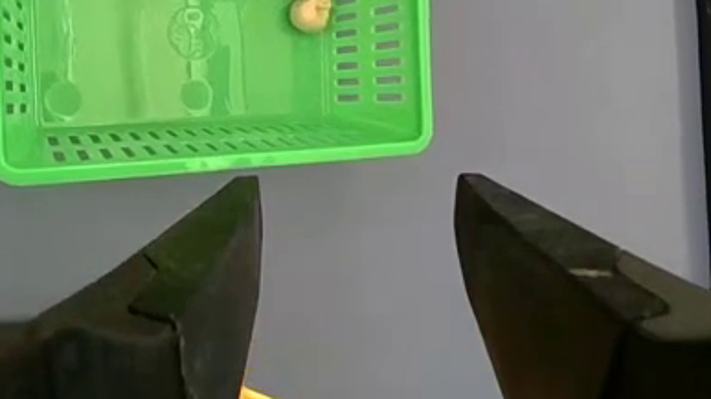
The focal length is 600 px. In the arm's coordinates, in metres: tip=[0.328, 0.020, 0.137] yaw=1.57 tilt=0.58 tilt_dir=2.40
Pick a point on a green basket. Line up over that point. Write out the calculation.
Green basket: pixel (197, 4)
Where the gripper would land: (178, 177)
Offset right in the image ≈ 0.006 m
Offset up in the image ≈ 0.071 m
Image right, in the arm's axes = (cos(yaw), sin(yaw)) = (cos(1.57), sin(1.57)) = (0.001, 1.000)
Image up, in the arm's axes = (-sin(yaw), cos(yaw)) = (-1.000, 0.001)
Move = offset right * image right + offset up * image up = 0.006 * (0.001, 1.000) + 0.071 * (-1.000, 0.001) = (-0.071, 0.006) m
Target = tip + move = (0.328, 0.020) + (-0.071, 0.006) = (0.257, 0.026) m
Length of the move = sqrt((-0.071)^2 + 0.006^2) = 0.071 m
Lined up before moving (within 0.02 m)? 0.071 >= 0.02, so no
